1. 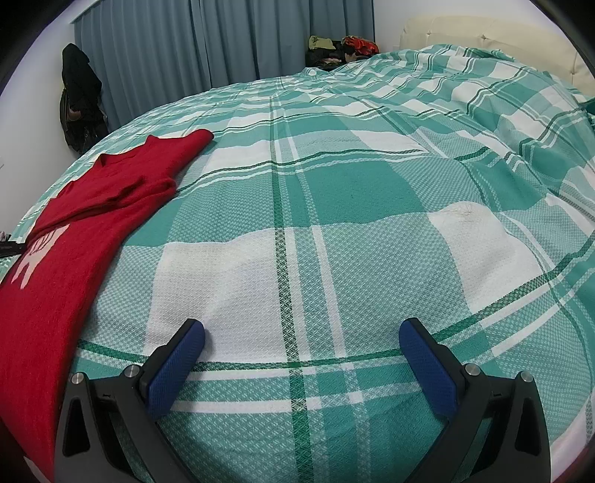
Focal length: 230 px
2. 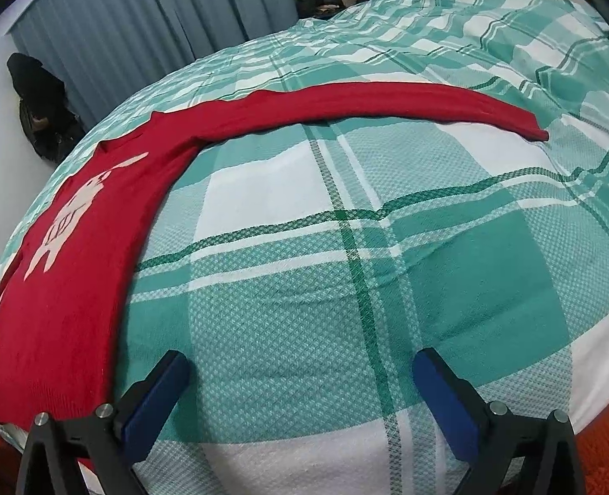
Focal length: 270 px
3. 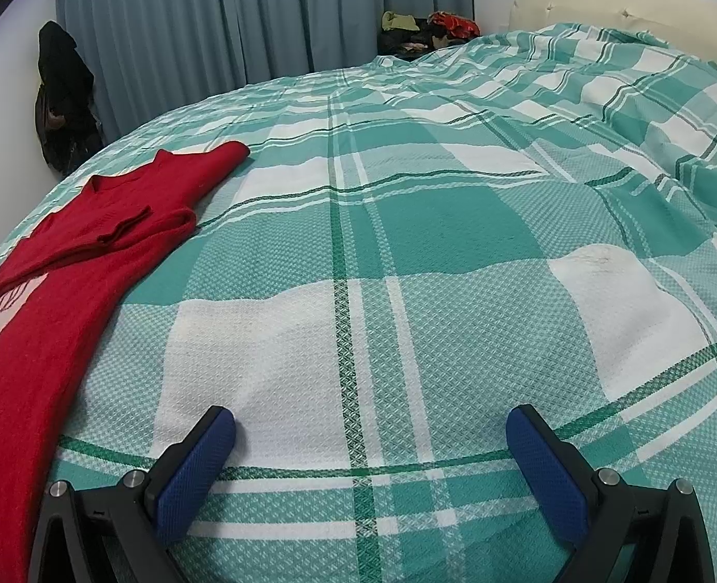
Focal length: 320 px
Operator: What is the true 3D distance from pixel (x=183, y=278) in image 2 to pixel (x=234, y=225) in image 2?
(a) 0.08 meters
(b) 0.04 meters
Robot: b
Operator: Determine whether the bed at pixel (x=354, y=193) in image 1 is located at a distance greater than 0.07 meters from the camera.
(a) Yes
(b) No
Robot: a
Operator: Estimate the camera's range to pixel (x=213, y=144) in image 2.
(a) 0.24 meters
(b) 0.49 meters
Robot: a
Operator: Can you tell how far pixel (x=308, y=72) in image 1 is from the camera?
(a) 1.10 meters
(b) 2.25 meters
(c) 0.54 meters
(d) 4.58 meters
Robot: a
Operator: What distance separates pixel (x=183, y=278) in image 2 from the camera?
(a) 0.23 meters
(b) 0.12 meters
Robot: b
